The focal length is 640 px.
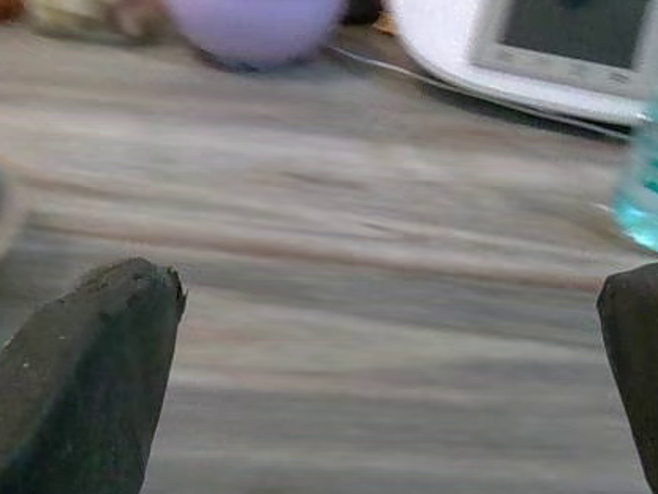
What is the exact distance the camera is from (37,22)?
0.502 metres

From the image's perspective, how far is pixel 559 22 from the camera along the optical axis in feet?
1.331

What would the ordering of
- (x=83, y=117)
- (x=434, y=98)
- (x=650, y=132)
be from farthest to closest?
(x=434, y=98), (x=83, y=117), (x=650, y=132)

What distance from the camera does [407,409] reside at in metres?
0.204

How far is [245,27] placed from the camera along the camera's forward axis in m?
0.432

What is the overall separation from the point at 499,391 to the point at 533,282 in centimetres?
7.1

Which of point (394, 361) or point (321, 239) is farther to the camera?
point (321, 239)

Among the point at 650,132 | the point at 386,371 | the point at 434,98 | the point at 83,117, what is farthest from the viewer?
the point at 434,98

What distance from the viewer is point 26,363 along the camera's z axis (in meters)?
0.066

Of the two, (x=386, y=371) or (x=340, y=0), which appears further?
(x=340, y=0)

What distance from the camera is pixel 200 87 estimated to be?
1.445 ft

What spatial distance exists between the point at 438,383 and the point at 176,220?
0.143 meters

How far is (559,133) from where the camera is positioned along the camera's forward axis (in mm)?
405

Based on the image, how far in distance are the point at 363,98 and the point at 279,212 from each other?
16.5cm

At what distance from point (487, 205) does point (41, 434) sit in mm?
286

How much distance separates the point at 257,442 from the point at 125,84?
320 millimetres

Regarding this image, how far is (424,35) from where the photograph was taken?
0.428 meters

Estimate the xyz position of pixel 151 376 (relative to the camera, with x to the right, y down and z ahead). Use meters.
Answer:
(-0.024, 0.018, 0.089)

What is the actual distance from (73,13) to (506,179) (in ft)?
1.132

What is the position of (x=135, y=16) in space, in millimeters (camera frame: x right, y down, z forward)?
(-144, -172, 486)

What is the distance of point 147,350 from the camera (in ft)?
0.286

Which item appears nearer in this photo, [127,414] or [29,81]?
[127,414]

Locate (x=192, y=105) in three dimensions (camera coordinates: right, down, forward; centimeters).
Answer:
(-8.6, -9.0, 41.2)
